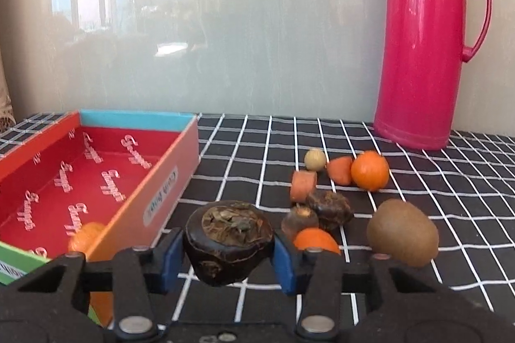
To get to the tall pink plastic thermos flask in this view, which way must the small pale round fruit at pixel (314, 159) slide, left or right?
Right
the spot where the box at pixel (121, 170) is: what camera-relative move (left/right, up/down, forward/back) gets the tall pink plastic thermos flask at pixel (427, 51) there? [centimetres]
Left 40.6 cm / down 16.7 cm / forward 0.3 cm
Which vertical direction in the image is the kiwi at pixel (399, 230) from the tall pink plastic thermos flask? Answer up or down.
Down
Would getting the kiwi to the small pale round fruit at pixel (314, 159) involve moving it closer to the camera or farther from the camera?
Farther
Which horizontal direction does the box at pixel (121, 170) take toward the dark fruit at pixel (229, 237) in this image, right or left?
Right
